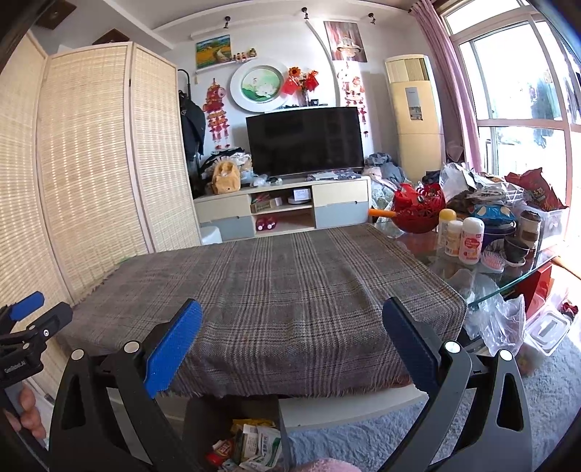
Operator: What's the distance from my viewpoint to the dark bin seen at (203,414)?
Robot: Its depth is about 0.351 m.
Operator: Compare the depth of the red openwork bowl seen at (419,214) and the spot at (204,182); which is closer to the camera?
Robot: The red openwork bowl seen at (419,214) is in front.
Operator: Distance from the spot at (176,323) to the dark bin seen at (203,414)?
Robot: I'd say 0.455 m.
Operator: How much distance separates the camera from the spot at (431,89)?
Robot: Approximately 1.343 m.
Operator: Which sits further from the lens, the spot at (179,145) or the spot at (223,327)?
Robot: The spot at (179,145), I'd say.
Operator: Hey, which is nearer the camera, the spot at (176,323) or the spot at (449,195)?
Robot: It looks like the spot at (176,323) is nearer.
